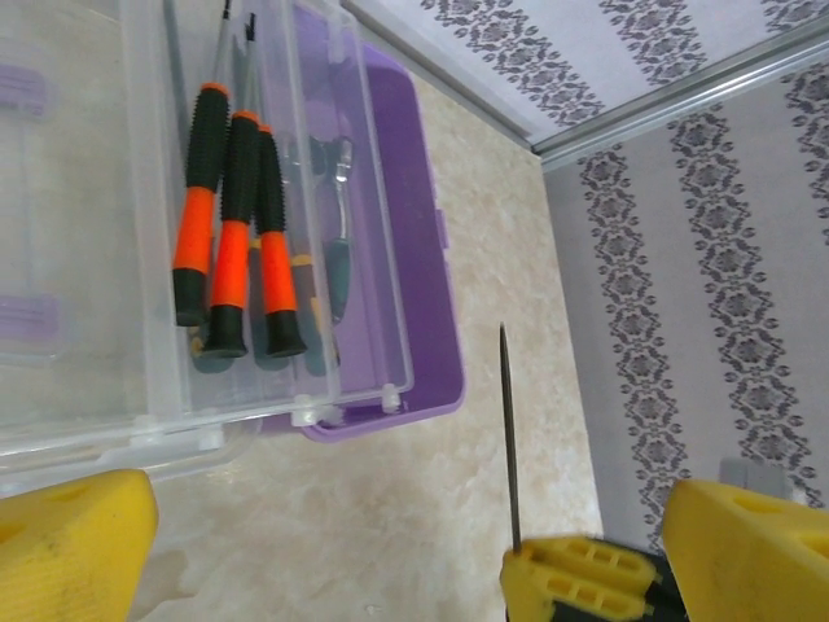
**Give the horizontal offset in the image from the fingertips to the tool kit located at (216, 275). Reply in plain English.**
Roughly 6.8 centimeters left.

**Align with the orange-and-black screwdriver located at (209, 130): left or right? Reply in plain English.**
That's left.

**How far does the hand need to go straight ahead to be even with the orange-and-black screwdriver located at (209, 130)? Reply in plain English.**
Something like 12.9 centimeters.

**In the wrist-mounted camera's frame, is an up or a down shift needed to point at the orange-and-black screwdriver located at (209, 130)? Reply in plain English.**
The gripper should go up.

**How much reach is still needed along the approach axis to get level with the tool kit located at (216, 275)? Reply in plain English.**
Approx. 9.7 centimeters.

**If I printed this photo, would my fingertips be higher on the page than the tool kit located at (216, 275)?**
No.

